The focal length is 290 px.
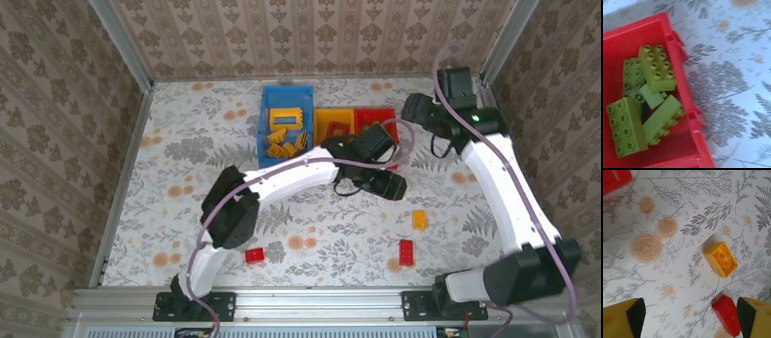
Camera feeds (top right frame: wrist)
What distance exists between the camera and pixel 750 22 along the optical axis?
376mm

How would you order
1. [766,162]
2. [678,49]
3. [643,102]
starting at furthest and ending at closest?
1. [643,102]
2. [766,162]
3. [678,49]

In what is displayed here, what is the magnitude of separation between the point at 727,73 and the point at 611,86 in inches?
6.07

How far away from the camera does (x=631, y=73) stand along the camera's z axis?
38.1 centimetres

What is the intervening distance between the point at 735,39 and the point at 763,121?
0.362 ft

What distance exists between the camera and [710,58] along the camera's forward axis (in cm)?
37.7

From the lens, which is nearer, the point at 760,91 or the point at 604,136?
the point at 604,136

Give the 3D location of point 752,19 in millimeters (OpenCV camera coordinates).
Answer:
(87, -87, 376)

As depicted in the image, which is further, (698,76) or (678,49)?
(698,76)

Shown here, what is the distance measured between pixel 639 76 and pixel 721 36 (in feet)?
0.40

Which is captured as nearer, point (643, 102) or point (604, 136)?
point (604, 136)

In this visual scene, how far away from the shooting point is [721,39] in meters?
0.38

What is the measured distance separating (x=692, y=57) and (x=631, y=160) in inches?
6.01

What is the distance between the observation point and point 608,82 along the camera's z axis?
0.37 m

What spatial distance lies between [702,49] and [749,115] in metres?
0.11

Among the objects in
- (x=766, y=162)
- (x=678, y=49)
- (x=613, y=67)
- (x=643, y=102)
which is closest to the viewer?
(x=678, y=49)

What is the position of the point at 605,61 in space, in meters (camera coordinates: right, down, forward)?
(-0.109, -0.030, 0.375)

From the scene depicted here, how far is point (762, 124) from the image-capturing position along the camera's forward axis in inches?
13.62

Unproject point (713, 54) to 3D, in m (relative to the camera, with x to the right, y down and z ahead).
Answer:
(0.035, -0.039, 0.377)

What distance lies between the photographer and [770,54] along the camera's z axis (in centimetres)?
36.1

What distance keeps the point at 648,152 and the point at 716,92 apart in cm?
11.4

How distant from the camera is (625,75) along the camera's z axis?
381 millimetres

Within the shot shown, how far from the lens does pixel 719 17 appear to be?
0.39 meters
